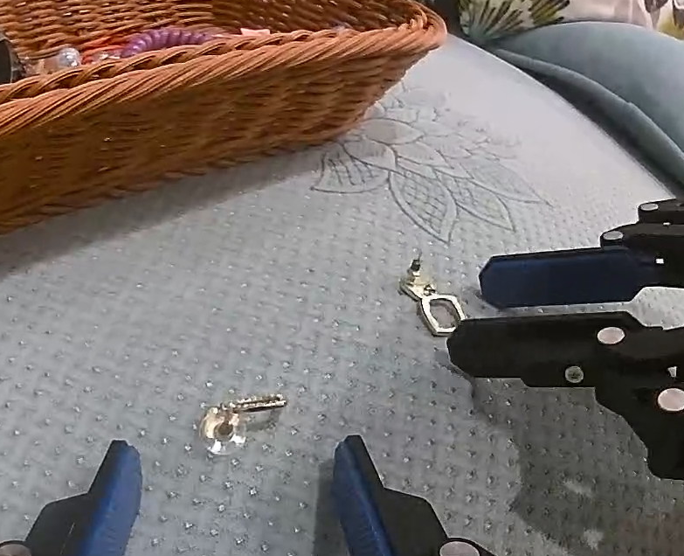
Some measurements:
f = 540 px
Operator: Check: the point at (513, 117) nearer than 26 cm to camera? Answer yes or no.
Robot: No.
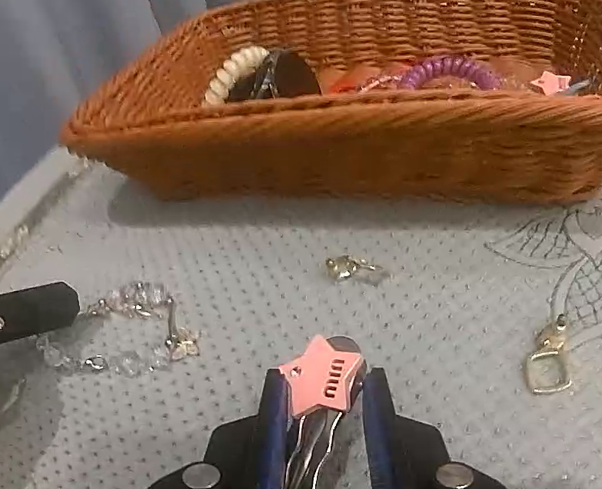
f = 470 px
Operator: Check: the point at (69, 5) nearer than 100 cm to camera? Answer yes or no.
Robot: Yes.
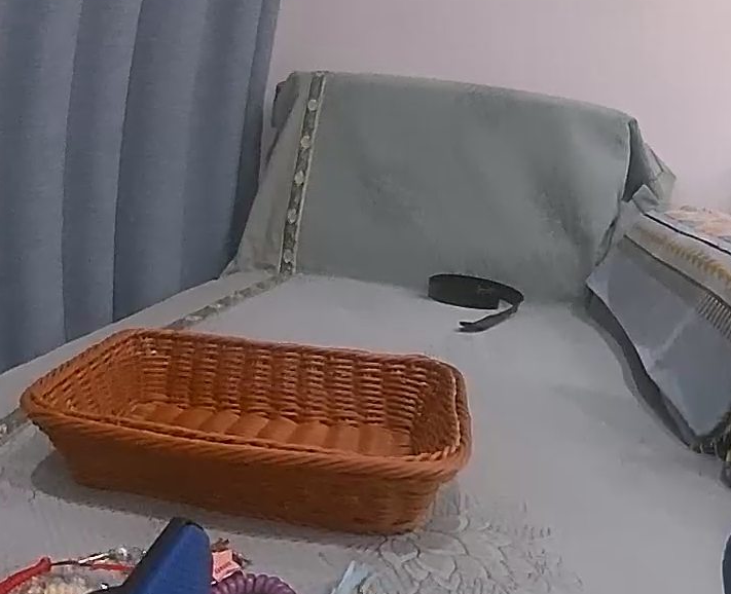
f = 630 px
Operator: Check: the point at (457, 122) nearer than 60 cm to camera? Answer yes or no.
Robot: No.
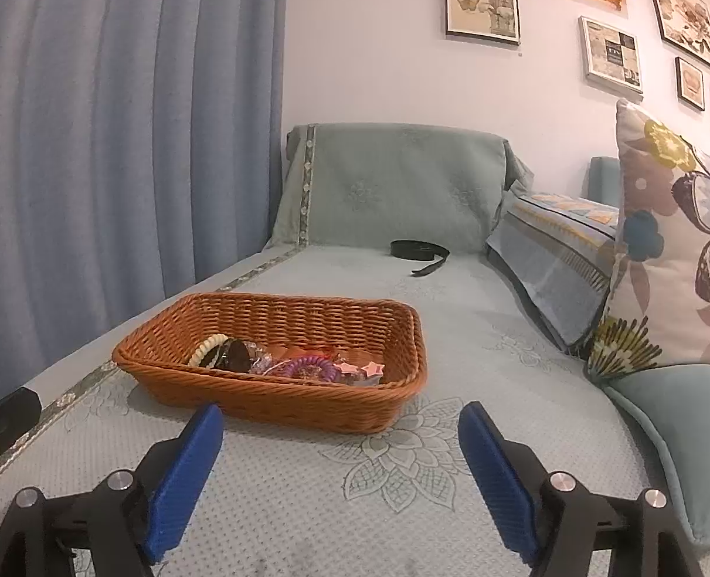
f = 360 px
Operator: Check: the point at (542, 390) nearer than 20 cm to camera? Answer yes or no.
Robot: No.
